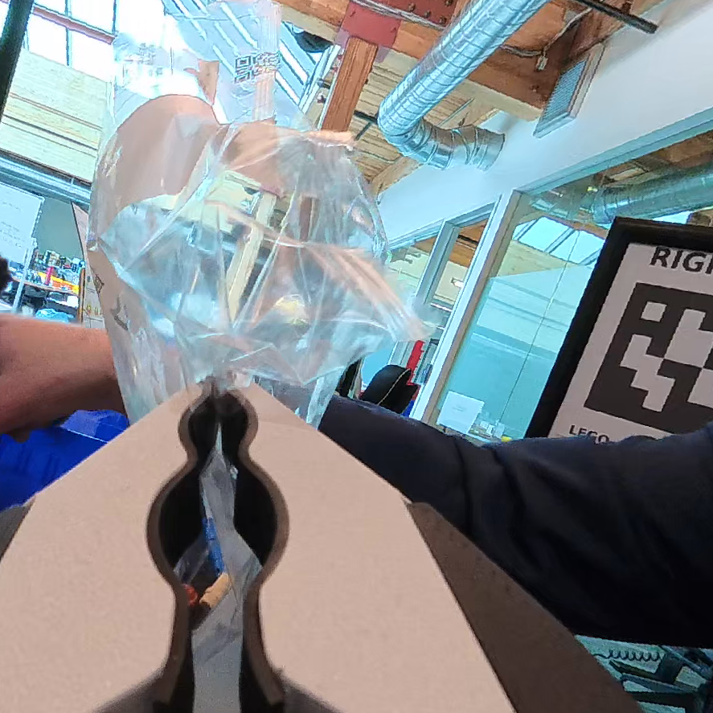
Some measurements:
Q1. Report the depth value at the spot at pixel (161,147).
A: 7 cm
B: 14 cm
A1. B

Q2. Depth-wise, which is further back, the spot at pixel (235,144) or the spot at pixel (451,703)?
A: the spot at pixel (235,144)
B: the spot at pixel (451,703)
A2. A

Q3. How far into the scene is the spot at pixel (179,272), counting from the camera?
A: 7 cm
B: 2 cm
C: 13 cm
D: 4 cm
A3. C

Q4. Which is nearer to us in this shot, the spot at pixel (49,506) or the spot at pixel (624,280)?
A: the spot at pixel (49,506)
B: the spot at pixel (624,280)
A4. A

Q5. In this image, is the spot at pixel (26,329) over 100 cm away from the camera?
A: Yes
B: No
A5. B

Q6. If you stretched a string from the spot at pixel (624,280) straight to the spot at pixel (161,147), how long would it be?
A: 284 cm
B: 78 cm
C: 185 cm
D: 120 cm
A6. B

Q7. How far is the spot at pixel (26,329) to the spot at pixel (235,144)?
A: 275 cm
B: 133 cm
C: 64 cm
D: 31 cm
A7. D

